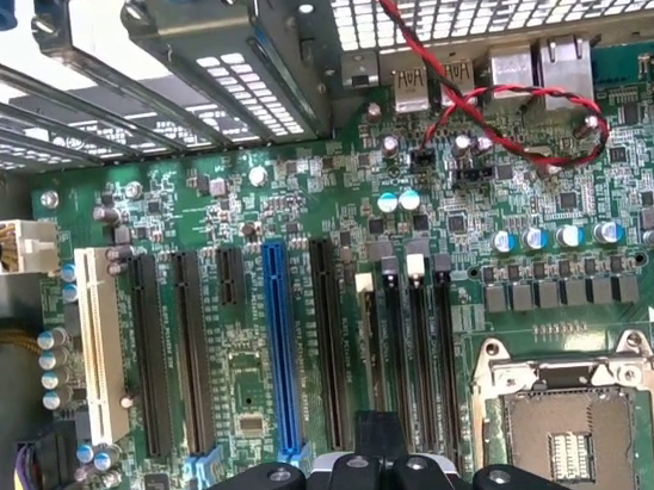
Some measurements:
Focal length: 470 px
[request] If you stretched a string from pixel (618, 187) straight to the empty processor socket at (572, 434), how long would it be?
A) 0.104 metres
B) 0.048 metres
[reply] A
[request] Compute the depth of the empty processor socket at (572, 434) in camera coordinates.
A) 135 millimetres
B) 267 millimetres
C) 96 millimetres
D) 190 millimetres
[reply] D
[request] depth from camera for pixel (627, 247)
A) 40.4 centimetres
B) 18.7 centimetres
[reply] B
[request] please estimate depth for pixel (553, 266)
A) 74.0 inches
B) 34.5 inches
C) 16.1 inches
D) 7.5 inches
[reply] D
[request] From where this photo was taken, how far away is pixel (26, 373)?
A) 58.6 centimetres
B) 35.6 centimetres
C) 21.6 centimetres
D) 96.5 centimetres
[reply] C
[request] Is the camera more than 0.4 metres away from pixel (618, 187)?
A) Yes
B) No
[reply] B
